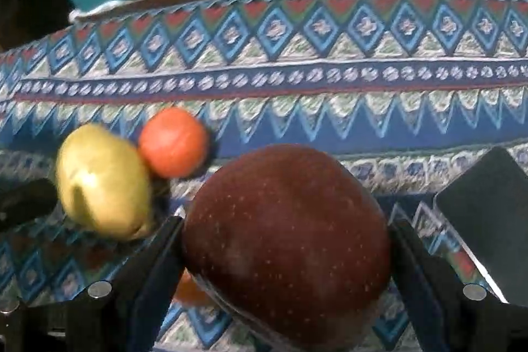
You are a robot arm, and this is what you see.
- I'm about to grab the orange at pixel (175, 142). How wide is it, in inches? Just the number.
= 1.7
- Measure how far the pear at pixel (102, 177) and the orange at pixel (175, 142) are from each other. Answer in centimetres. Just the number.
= 5.0
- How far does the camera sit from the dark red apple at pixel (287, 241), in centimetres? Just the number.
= 8.1
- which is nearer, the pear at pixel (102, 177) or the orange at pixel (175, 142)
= pear
